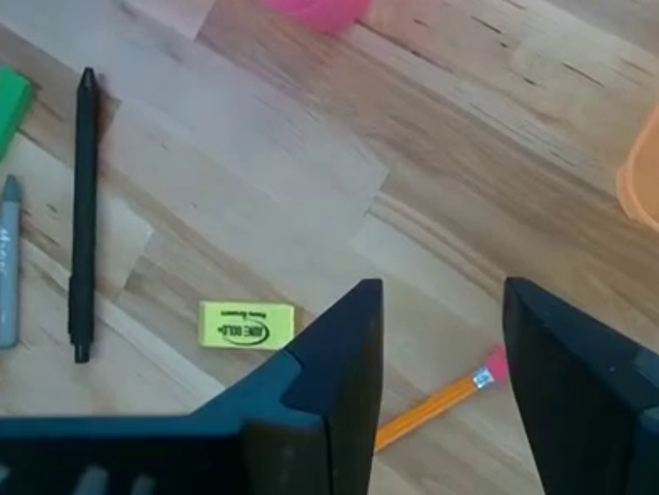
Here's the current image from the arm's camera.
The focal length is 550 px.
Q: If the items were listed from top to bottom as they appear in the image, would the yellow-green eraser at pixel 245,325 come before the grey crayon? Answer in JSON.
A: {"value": "no"}
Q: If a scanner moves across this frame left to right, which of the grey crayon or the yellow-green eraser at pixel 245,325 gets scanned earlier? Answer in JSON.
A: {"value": "the grey crayon"}
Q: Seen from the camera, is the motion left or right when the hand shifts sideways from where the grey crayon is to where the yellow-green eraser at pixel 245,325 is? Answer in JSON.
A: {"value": "right"}
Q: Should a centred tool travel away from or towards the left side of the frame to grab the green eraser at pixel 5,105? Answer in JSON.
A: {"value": "towards"}
